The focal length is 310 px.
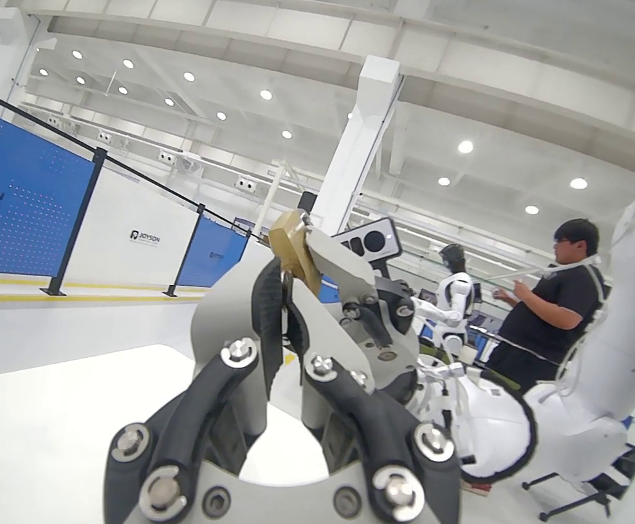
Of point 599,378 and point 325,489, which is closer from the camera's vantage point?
point 325,489

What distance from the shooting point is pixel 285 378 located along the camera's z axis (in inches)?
106.46

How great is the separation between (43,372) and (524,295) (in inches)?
78.28

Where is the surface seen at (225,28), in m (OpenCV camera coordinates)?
(-1.574, -4.030, 5.305)

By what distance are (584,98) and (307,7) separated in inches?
169.02

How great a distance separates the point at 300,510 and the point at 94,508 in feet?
1.251

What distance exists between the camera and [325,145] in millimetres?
7546

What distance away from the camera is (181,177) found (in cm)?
749.3

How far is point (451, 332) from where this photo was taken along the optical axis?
249.2 centimetres

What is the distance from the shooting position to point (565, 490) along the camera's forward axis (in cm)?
229.2

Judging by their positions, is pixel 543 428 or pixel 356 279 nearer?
pixel 356 279

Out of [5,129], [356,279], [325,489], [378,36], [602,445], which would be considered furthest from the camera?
[378,36]

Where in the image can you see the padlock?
(295,251)

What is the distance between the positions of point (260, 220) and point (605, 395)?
22.399ft

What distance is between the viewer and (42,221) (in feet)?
6.427

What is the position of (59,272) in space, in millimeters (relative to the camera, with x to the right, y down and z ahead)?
(-2001, 72, 2180)

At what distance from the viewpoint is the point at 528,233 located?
7.149 meters

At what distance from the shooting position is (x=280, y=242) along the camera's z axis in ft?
0.655
